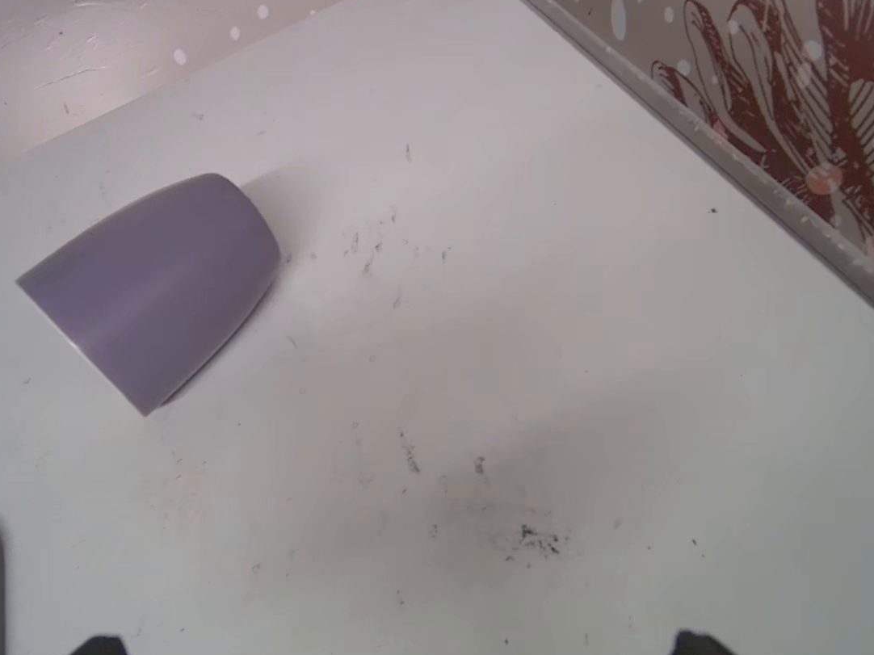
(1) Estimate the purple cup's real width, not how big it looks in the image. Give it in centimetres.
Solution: ~10.8 centimeters
